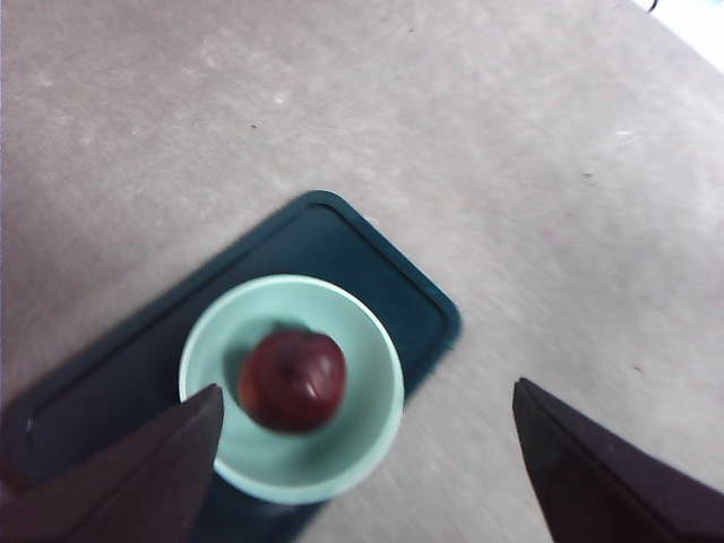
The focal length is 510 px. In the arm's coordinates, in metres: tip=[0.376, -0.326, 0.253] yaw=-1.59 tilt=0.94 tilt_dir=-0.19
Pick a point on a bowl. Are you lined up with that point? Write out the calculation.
Bowl: pixel (368, 390)
Spot straight below the gripper: (287, 515)
Error right in the image ≈ 0.042 m
Error up in the image ≈ 0.067 m
Image right, in the arm's axes = (cos(yaw), sin(yaw)) = (cos(-1.59), sin(-1.59)) = (-0.019, -1.000)
Image up, in the arm's axes = (-sin(yaw), cos(yaw)) = (1.000, -0.019)
Move = error right · image right + error up · image up = 0.042 · (-0.019, -1.000) + 0.067 · (1.000, -0.019) = (0.066, -0.043) m
New position = tip + move = (0.376, -0.326) + (0.066, -0.043) = (0.442, -0.369) m
Distance to move = √(0.066² + (-0.043)²) = 0.079 m
Lined up (within 0.02 m)? 0.079 ≥ 0.02, so no
